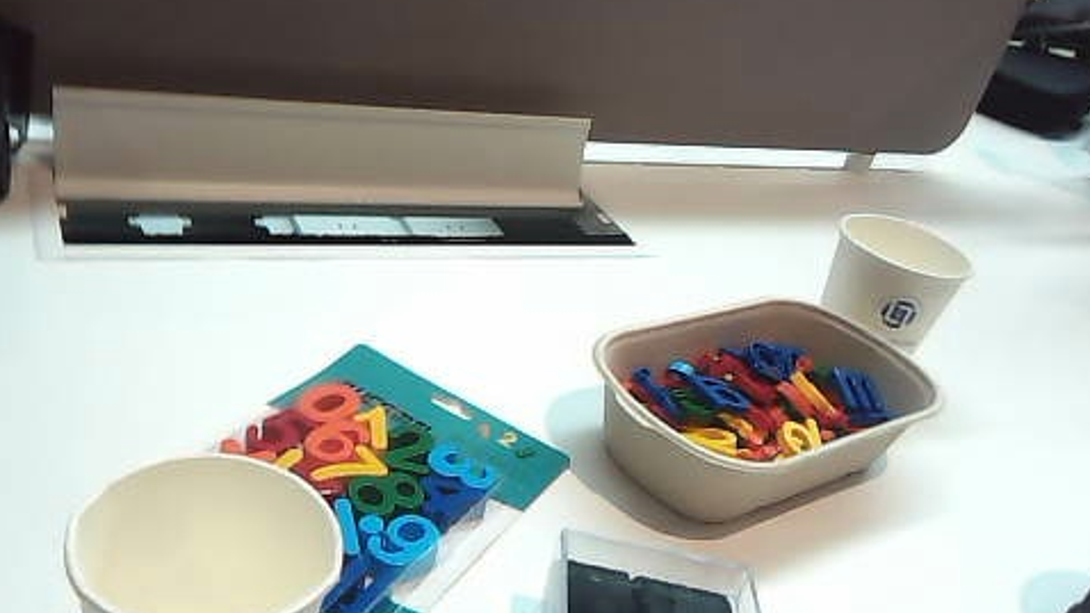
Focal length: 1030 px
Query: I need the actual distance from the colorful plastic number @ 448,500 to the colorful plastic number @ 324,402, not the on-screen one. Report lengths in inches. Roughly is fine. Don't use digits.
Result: three inches
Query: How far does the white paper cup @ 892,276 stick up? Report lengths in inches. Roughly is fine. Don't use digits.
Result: three inches
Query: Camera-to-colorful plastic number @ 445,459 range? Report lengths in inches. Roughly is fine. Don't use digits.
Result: eighteen inches
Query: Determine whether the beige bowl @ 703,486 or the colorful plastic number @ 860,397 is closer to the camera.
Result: the beige bowl
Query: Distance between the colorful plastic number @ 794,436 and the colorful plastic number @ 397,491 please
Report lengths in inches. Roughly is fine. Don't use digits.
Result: eight inches
